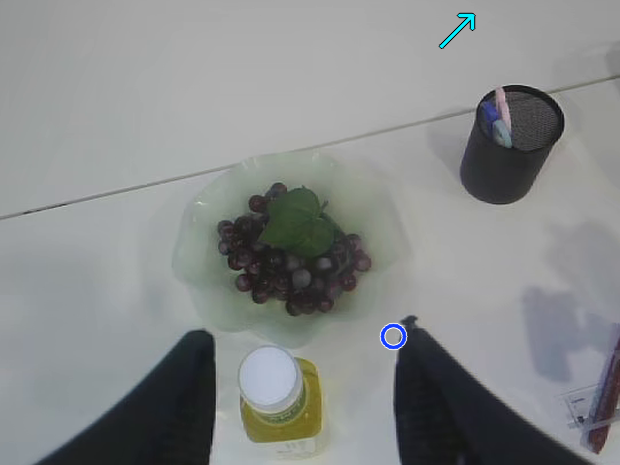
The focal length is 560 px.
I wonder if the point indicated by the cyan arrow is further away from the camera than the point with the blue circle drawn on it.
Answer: Yes
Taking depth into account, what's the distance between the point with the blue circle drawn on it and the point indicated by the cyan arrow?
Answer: About 46.0 cm
